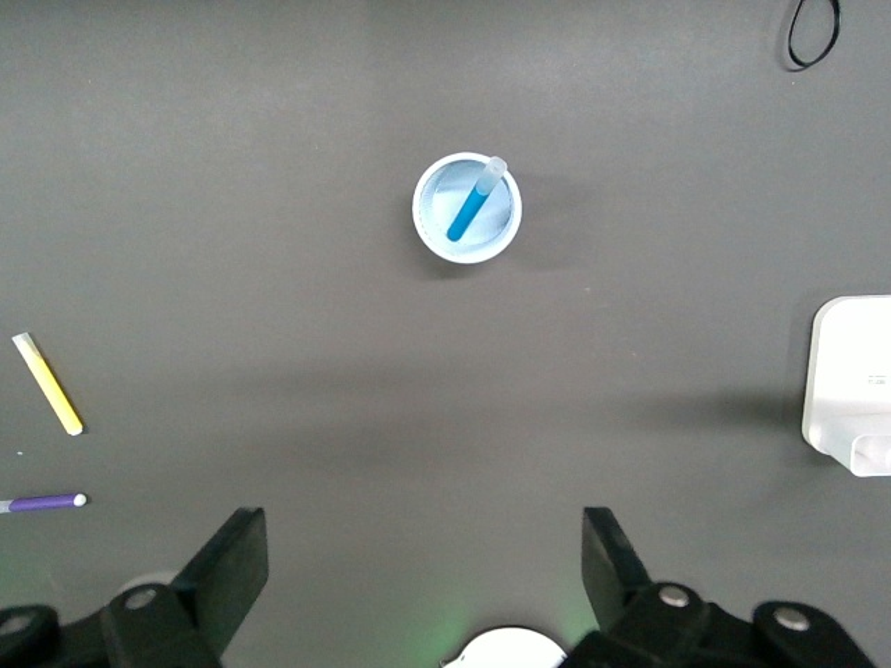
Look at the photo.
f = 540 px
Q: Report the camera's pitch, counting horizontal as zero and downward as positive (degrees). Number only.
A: 74
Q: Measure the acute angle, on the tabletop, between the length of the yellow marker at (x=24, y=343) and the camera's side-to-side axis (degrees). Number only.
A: 68
